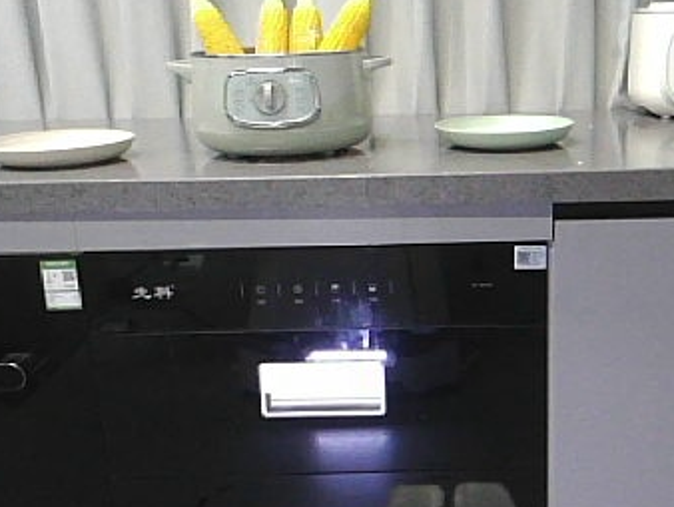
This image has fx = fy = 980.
Of the two, the spot at (563, 354) and the spot at (563, 16), the farther is the spot at (563, 16).
As far as I can tell, the spot at (621, 102) is 1.74 meters from the camera.
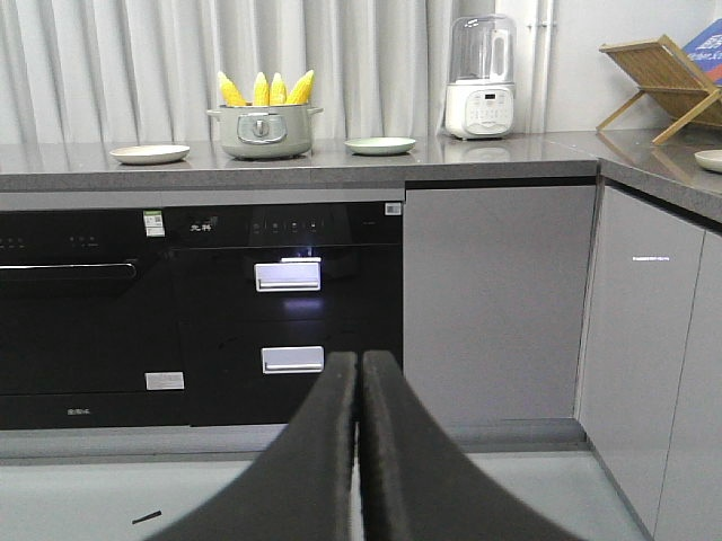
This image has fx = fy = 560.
Of the two, the spot at (220, 256) and the spot at (554, 43), the farther is the spot at (554, 43).
As far as I can tell, the spot at (76, 388) is 1.51 meters from the camera.
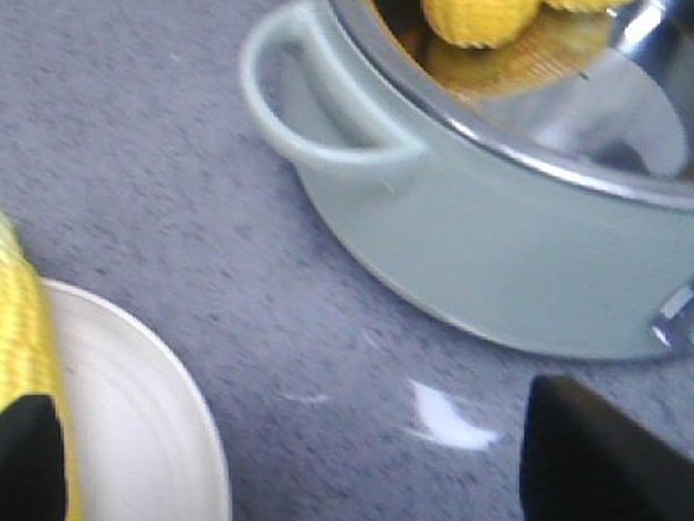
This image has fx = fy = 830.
Of the two, the spot at (269, 116) and the spot at (622, 494), the farther is the spot at (269, 116).
As far as I can tell, the spot at (108, 195) is 0.37 meters from the camera.
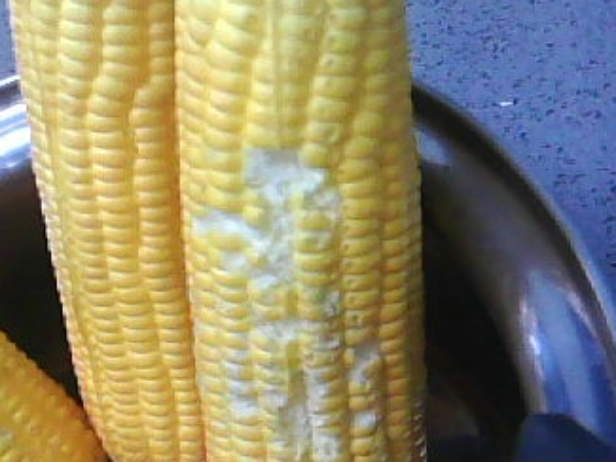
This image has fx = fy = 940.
Of the two, the spot at (220, 19) and the spot at (4, 197), the farther is the spot at (4, 197).
As far as I can tell, the spot at (376, 161) is 0.17 meters from the camera.
